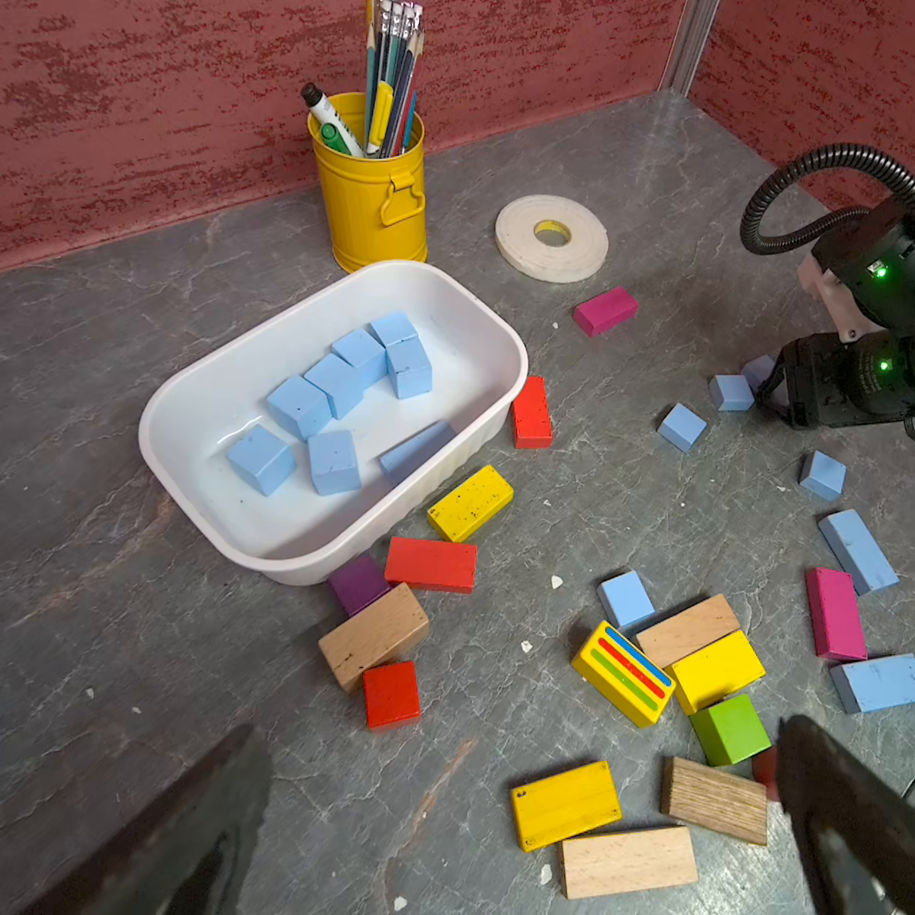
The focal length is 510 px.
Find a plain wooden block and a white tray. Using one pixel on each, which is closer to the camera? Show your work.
Plain wooden block: at (623, 862), depth: about 28.4 cm
White tray: at (287, 535), depth: about 36.0 cm
Compare the depths: 28.4 < 36.0
Closer: plain wooden block
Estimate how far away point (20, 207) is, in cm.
43.6
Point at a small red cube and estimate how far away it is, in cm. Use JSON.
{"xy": [394, 707], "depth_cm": 29.3}
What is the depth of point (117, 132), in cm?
43.8
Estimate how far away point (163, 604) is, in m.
0.329
